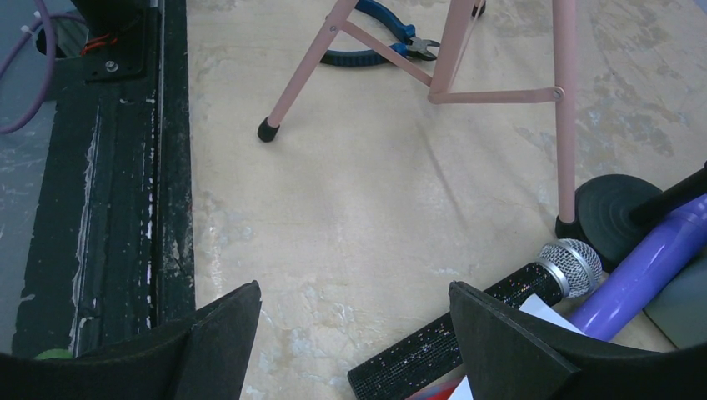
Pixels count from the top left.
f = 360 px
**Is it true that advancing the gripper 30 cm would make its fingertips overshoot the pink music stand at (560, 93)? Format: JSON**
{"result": true}

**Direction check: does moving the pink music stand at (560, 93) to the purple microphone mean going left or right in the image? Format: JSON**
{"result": "right"}

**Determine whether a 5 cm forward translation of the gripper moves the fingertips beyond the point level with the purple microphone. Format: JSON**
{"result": false}

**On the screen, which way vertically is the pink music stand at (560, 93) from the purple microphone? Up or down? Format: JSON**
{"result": "up"}

